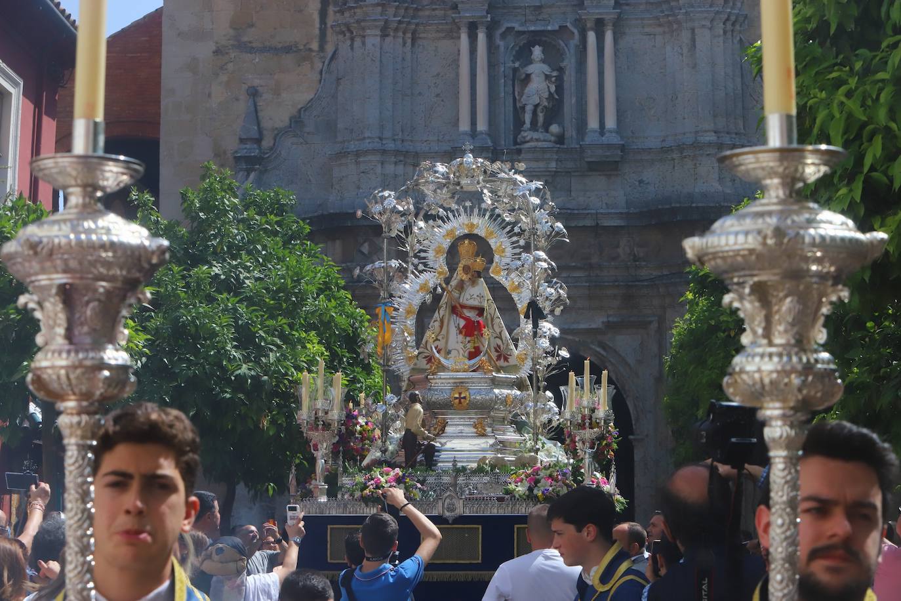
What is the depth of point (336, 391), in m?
14.69
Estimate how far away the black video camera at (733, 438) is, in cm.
472.3
